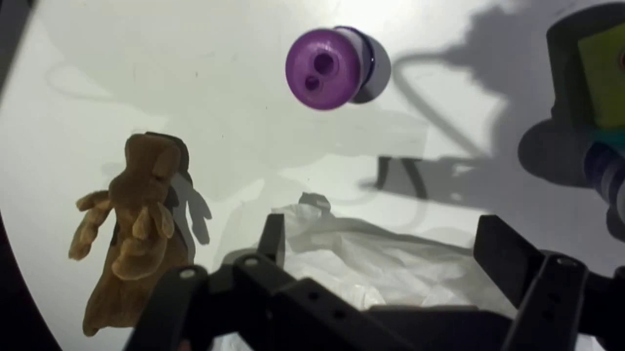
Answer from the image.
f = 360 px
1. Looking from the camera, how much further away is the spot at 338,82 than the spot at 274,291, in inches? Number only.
4.3
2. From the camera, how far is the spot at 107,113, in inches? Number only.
13.5
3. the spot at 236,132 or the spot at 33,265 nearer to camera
spot at 236,132
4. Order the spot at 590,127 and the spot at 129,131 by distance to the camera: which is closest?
spot at 590,127
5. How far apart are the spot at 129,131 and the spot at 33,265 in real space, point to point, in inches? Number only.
12.6
